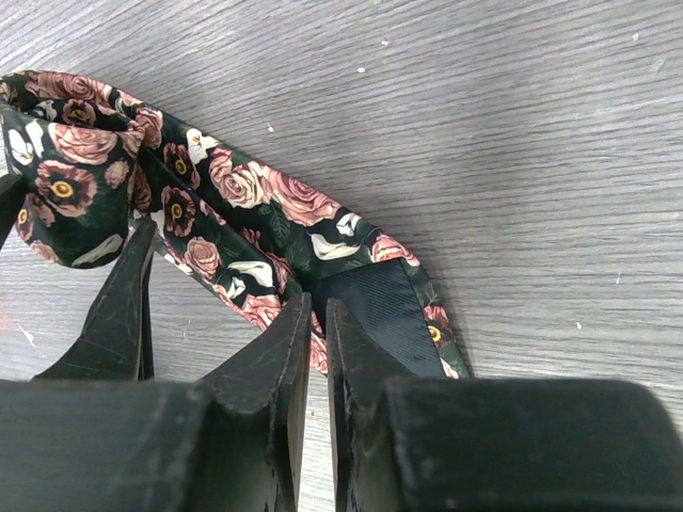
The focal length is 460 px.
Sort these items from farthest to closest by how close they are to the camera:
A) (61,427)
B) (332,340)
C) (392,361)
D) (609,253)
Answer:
(609,253), (332,340), (392,361), (61,427)

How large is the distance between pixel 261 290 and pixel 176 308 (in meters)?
0.08

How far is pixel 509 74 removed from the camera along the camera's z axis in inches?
5.39

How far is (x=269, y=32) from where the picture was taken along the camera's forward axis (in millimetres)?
170

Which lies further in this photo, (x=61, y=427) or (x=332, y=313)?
(x=332, y=313)

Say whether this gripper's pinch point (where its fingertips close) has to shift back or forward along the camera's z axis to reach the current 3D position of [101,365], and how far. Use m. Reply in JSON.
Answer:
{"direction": "back", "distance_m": 0.026}

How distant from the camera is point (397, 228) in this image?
170 mm

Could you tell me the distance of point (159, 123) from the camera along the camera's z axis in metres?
0.20

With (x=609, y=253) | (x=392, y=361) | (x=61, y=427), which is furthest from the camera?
(x=609, y=253)

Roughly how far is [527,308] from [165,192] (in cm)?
15.9

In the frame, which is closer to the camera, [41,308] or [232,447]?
[232,447]

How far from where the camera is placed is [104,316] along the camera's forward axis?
0.15 metres

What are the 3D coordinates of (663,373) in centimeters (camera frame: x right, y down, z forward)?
(9.8, 3.6, 14.3)

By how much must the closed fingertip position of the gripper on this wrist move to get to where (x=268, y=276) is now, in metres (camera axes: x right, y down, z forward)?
(-0.022, -0.009, 0.040)

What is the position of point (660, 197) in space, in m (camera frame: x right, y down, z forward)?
(0.088, -0.016, 0.129)

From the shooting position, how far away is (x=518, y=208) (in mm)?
148

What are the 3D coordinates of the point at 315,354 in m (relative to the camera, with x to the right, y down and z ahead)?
(-0.012, 0.043, 0.201)

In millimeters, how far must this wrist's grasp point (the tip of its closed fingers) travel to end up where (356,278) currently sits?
32

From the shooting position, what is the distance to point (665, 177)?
0.13 metres

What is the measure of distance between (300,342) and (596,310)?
9.7 centimetres

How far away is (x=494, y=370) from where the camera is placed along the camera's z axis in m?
0.17

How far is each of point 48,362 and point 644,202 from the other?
39.9 cm

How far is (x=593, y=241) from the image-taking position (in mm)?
141

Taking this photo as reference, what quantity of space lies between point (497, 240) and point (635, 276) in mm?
40

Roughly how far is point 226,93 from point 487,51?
104 mm

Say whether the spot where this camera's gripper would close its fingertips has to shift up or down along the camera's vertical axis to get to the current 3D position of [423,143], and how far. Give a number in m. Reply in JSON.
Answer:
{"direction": "up", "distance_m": 0.055}

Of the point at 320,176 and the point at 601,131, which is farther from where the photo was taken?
the point at 320,176
